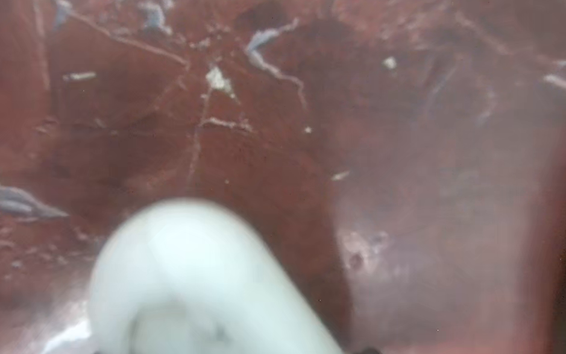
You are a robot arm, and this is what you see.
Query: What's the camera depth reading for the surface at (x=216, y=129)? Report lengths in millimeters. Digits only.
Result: 89
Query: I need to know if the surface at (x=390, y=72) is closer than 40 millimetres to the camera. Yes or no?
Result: no
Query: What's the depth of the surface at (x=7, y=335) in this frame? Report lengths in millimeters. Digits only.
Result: 98
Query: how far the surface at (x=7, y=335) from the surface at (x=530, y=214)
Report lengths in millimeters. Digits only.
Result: 131
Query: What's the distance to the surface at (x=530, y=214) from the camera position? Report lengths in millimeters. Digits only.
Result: 106
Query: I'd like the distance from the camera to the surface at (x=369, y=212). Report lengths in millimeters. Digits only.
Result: 100
